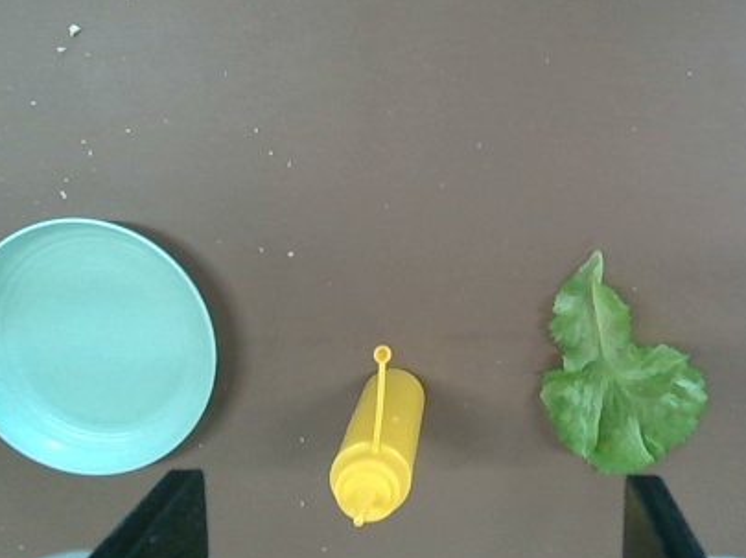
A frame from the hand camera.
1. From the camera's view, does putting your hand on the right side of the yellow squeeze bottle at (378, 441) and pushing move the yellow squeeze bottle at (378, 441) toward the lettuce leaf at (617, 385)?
No
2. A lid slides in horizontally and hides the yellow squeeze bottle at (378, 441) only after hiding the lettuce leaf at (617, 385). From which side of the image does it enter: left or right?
Right
